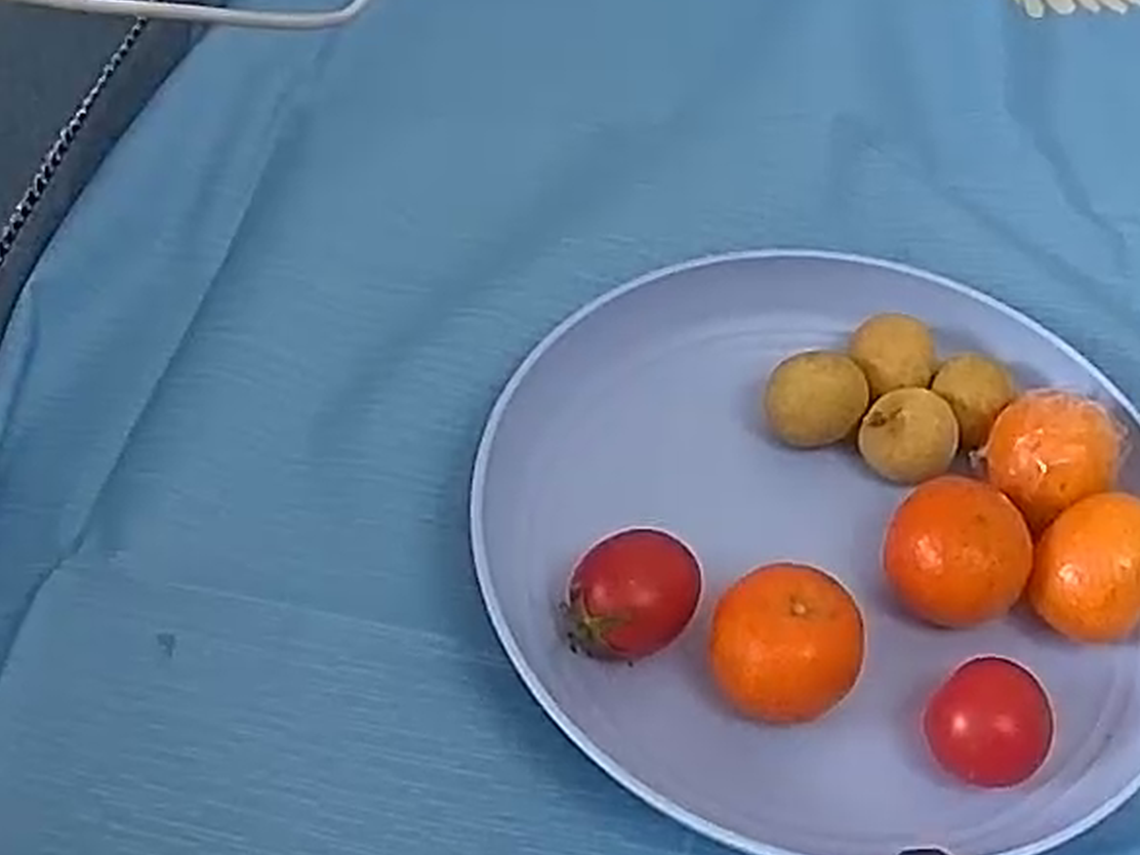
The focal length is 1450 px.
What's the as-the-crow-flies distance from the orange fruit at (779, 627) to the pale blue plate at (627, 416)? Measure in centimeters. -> ~9 centimeters
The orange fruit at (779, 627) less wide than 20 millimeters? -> no
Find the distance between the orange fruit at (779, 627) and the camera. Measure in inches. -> ~13 inches
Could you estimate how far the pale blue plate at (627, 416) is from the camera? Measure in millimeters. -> ~387 millimeters
